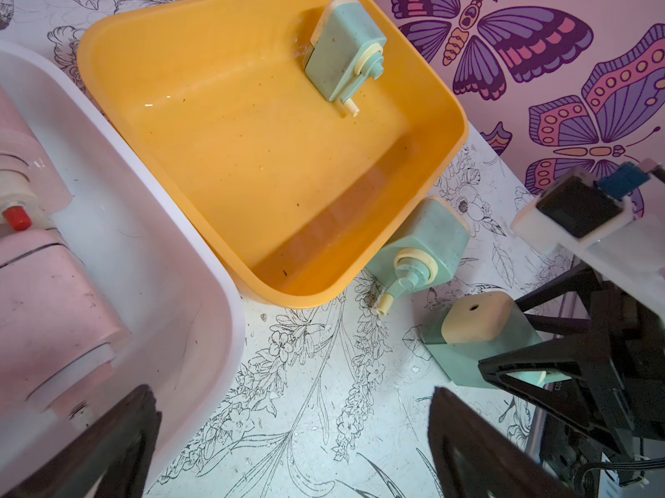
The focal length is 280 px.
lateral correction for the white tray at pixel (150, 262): Left.
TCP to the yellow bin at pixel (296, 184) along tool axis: 22.5 cm.
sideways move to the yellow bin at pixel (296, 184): 0.4 cm right.
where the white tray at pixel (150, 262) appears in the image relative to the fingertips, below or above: Above.
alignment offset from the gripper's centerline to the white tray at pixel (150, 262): 11.0 cm left / 2.2 cm down.
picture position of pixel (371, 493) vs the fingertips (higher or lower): Lower.
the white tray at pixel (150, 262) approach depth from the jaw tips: 12.5 cm.
